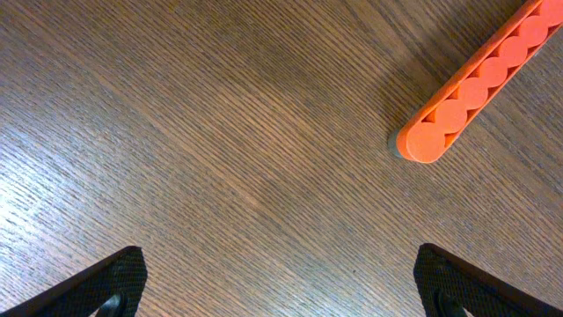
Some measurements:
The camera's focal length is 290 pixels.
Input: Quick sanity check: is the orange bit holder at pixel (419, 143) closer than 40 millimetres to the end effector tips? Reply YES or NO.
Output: NO
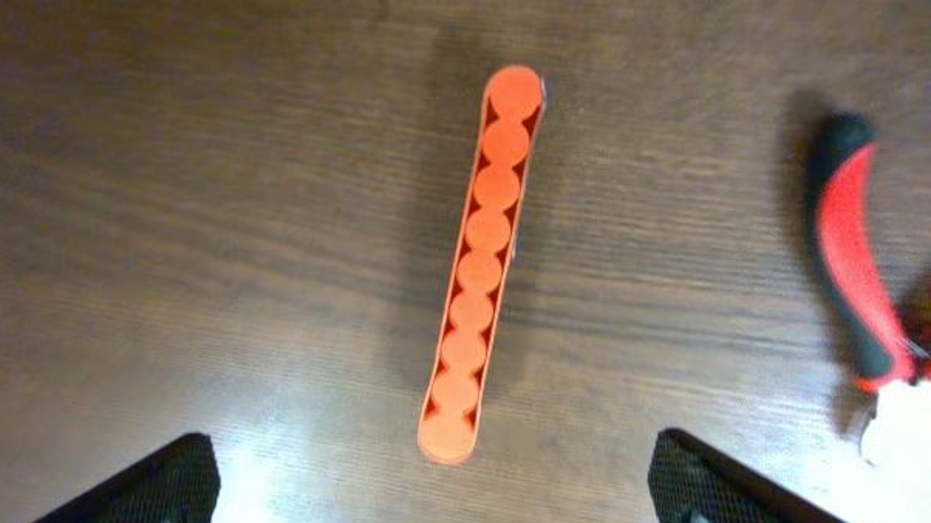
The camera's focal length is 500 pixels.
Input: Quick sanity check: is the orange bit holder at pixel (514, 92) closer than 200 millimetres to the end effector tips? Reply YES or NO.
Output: YES
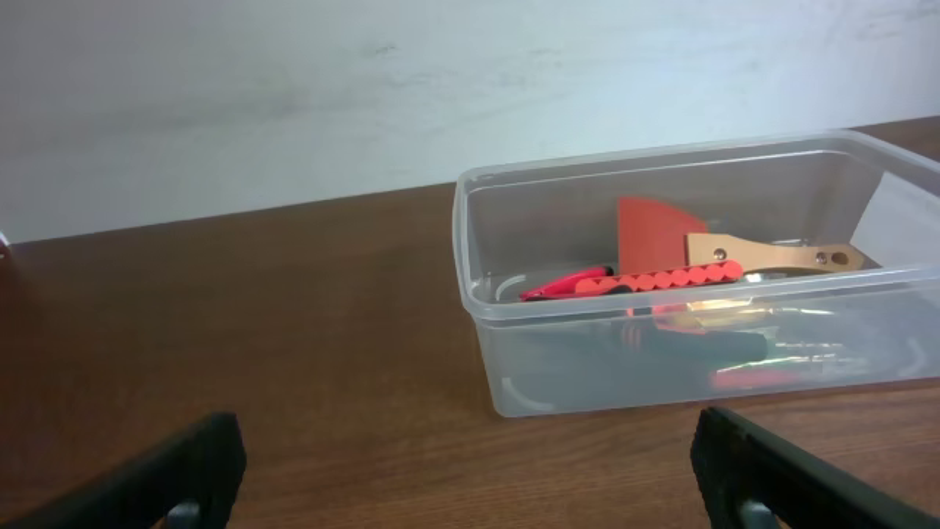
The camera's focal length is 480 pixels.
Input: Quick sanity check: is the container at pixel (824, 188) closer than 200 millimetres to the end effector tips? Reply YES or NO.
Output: NO
